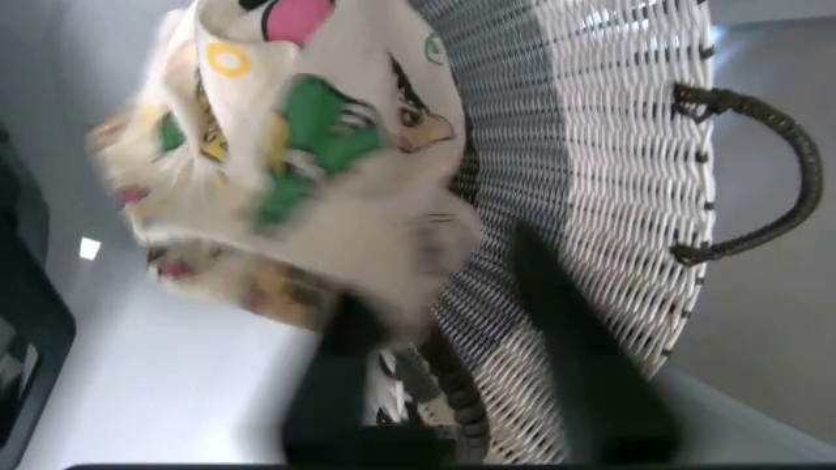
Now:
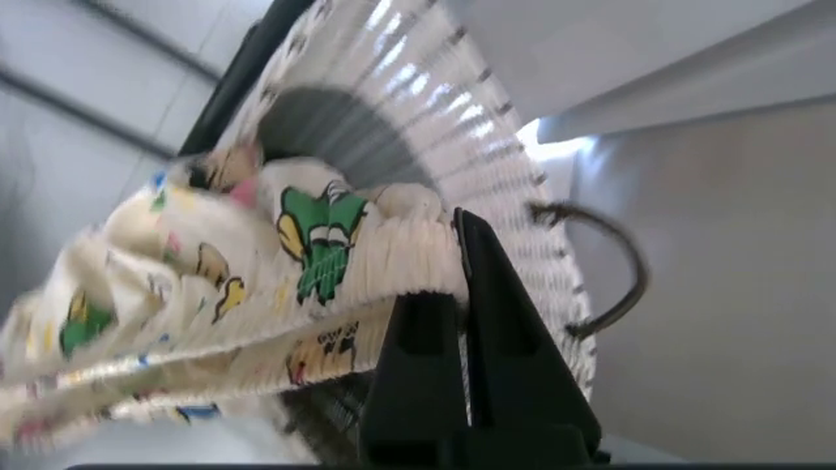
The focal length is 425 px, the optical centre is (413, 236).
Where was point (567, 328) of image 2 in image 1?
[674, 250]
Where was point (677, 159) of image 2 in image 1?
[831, 64]
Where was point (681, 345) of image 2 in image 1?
[760, 281]
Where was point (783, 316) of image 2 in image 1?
out of view
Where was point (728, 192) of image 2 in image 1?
out of view
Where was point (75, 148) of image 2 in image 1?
out of view
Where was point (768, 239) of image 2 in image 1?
out of view
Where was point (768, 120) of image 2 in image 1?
out of view
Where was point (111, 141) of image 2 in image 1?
out of view
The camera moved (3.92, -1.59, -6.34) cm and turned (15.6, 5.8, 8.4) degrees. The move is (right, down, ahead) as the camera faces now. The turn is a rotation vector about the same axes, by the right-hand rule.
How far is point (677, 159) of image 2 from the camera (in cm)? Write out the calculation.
Match in image 1: (831, 64)
Lens distortion: too large to triangulate
Estimated depth: about 102.9 cm
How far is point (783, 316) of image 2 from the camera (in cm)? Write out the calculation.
Match in image 1: out of view, so can't triangulate
Estimated depth: about 78.2 cm
